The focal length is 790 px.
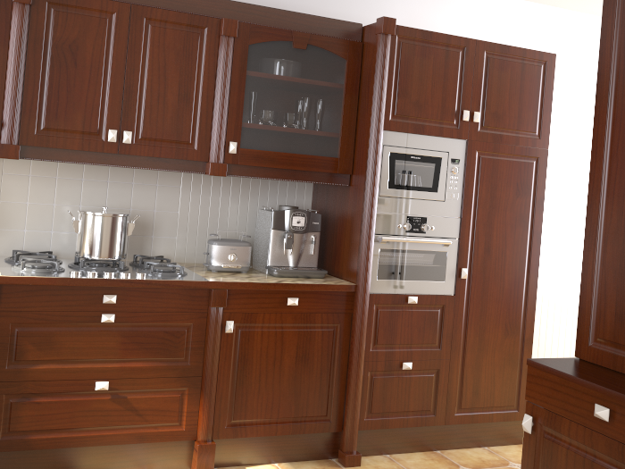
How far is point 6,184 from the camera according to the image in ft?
11.7

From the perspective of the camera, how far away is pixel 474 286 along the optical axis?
3.93m

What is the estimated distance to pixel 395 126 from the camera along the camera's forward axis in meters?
3.66

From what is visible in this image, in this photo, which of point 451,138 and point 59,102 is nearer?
point 59,102

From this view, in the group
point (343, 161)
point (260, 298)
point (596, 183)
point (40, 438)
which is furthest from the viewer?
point (343, 161)

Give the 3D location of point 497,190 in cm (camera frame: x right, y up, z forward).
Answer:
(93, 22, 393)

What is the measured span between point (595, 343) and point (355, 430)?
1545 mm

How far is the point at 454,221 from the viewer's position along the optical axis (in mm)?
3853

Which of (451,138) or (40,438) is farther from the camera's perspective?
(451,138)

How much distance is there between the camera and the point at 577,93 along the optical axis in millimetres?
4810

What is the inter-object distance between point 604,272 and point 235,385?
1.74 m

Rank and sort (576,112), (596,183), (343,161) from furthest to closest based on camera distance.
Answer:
(576,112), (343,161), (596,183)

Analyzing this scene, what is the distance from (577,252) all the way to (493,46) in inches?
65.9

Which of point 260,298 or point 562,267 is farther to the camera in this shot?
point 562,267

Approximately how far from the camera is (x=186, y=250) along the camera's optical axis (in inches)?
154

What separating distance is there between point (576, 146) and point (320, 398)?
7.80 feet

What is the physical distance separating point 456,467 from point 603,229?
1.79 metres

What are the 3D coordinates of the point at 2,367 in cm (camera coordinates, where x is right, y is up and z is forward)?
(-118, -50, 308)

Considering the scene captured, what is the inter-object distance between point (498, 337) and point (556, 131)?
1480mm

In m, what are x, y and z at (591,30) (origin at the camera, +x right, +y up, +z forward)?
(1.74, 1.27, 4.81)

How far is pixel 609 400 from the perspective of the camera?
6.80ft

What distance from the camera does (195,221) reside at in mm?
3920

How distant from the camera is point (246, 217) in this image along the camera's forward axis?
13.2ft
